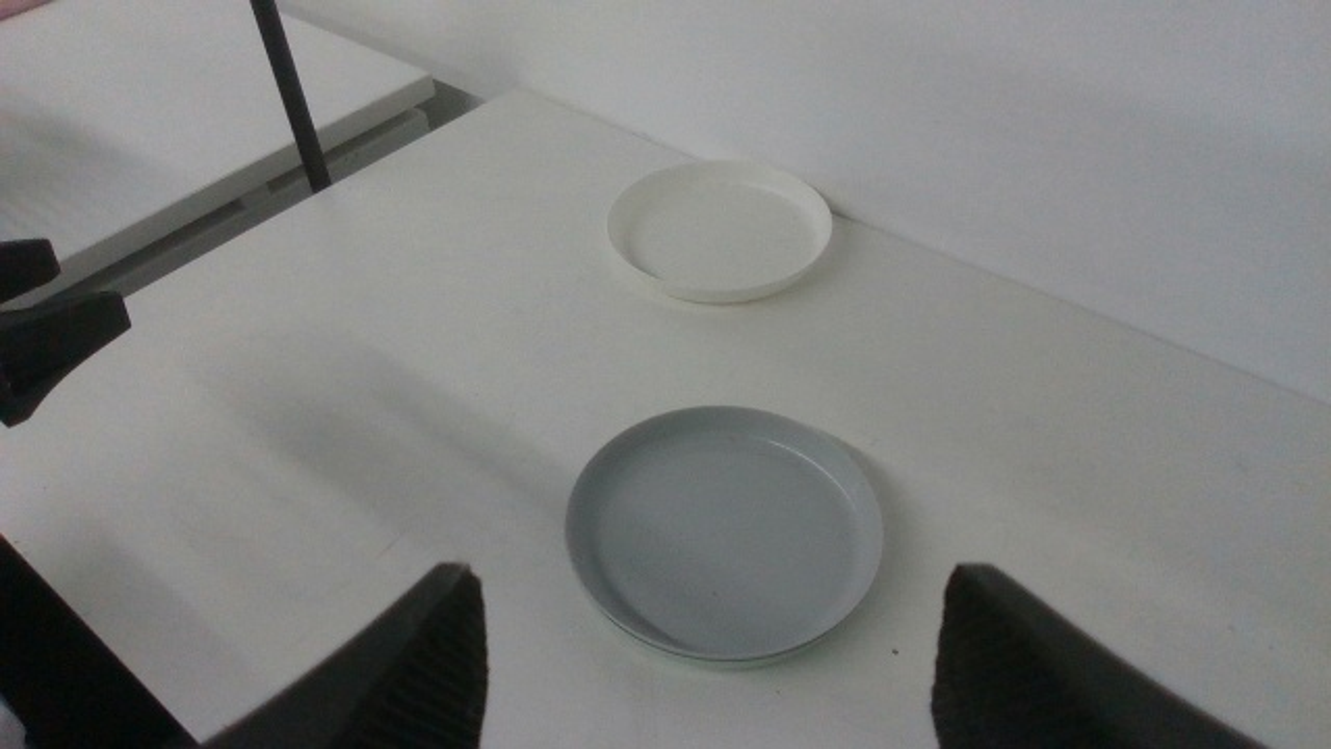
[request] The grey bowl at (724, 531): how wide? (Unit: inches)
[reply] 7.2 inches
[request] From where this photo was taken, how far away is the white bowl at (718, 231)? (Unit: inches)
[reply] 30.2 inches
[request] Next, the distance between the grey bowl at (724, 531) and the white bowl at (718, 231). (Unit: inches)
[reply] 11.7 inches
